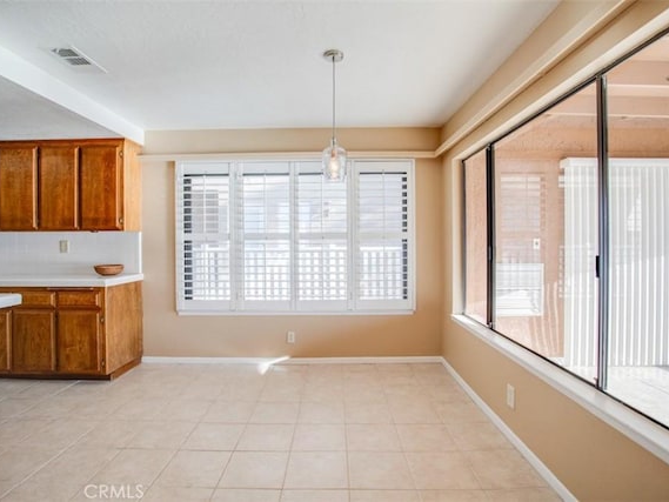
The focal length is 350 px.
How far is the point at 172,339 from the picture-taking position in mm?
3846

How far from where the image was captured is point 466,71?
253 centimetres

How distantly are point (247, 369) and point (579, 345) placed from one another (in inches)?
115

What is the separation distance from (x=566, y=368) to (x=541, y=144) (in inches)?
56.0

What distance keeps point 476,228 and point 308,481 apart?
97.6 inches

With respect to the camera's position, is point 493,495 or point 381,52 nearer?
point 493,495

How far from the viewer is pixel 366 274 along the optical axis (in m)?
3.81

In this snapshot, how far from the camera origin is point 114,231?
11.7ft

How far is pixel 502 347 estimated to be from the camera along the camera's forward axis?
2.45 m

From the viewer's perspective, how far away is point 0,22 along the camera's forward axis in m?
1.90

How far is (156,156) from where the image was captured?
12.3 feet

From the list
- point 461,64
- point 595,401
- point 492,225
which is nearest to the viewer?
point 595,401

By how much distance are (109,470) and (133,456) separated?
15 cm

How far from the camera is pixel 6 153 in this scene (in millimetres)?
3494

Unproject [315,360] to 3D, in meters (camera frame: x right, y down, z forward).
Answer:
(-0.21, 1.19, 3.82)

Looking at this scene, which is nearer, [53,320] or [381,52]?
[381,52]

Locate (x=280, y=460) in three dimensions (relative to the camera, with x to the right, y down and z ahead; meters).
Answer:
(-0.33, 1.28, 2.14)

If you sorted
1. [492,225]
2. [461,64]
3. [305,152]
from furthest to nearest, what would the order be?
[305,152] → [492,225] → [461,64]

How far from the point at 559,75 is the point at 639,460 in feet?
5.90

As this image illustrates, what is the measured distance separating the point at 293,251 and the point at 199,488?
7.60ft

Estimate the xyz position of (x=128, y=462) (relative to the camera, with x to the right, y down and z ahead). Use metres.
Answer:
(-1.25, 1.29, 2.13)

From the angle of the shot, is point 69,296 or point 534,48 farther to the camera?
point 69,296

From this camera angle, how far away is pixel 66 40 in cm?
208
